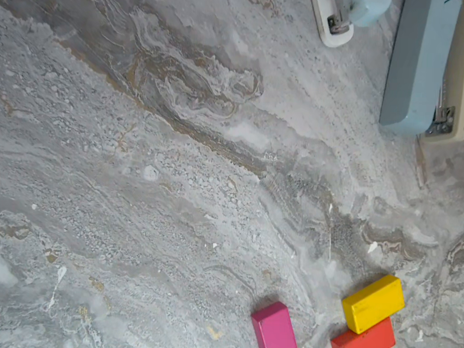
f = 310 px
1. Guess the length of the yellow block at (377,301). I need it in millimetres. Answer in a sentence.
I'd put the yellow block at (377,301) at 60 mm.
2. Work out how far the yellow block at (377,301) is from the camera's viewpoint. I need it in millimetres. Answer in a sentence.
That's 280 mm.
3. how wide is the yellow block at (377,301), more than 60 mm?
nope
4. Estimate how far from the lens the magenta block at (273,328) is. I need it in millimetres. Tell me briefly.
247 mm or so.
